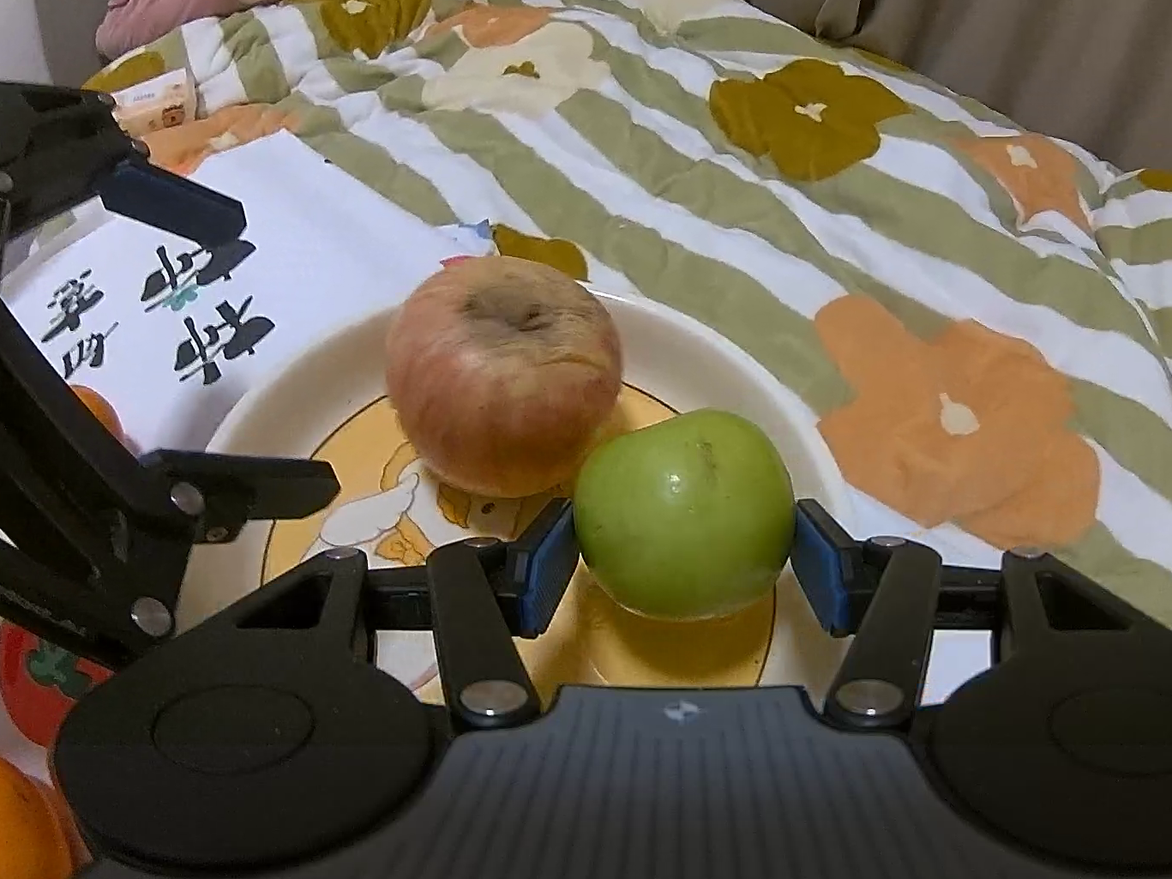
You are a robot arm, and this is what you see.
Question: how wide would u say the reddish apple @ (505, 376) is
A rough figure will do.
Answer: The reddish apple @ (505, 376): about 0.07 m.

Question: Which object has the greater depth, the green apple @ (685, 513) or the striped floral quilt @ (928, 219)?
Answer: The striped floral quilt is the farther one.

Question: Can you estimate how wide the green apple @ (685, 513) actually is? A rough figure will do.
Answer: My estimate is 0.05 m.

Question: farther from camera: the cream plate or the reddish apple @ (505, 376)?
Answer: I think the cream plate.

